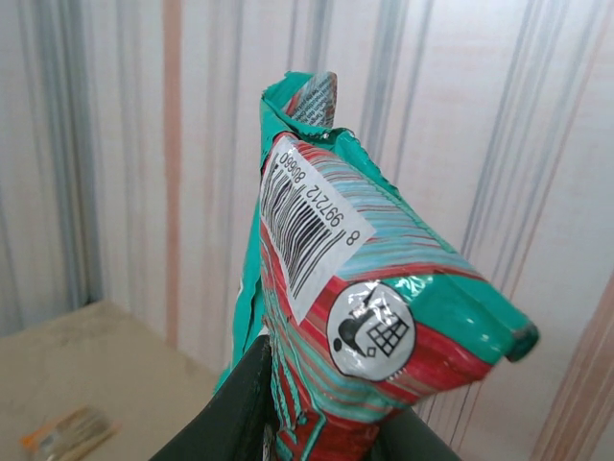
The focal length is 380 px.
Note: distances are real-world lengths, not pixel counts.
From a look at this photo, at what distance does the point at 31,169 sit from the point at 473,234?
80.2 centimetres

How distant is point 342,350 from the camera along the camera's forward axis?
0.06 metres

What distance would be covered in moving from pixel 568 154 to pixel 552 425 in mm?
271

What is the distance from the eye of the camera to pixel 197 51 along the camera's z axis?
0.55 metres

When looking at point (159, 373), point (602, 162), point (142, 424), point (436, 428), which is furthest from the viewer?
point (159, 373)

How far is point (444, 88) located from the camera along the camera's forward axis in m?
0.37

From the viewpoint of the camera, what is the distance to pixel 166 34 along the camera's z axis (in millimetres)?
578

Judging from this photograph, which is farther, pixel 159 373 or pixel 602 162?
pixel 159 373

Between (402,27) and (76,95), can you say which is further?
(76,95)

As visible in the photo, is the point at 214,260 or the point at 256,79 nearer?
the point at 256,79

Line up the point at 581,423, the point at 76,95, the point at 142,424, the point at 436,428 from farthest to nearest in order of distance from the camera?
the point at 76,95
the point at 142,424
the point at 436,428
the point at 581,423

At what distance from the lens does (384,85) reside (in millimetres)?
403

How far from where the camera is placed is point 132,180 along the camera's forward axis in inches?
28.16

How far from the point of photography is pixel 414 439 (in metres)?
0.06

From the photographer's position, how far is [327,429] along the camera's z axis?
2.51 inches

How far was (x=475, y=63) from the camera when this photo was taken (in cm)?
34.9

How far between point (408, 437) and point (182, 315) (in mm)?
711

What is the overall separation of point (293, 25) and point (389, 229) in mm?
462

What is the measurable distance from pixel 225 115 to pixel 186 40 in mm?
131

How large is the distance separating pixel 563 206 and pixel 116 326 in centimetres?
81.1

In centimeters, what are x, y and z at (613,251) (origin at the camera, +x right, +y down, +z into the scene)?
(26.5, 2.0, 32.1)

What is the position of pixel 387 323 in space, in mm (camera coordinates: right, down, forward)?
(11, 13, 51)

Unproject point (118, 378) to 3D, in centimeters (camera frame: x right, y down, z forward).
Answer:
(-32.7, 26.4, 65.9)
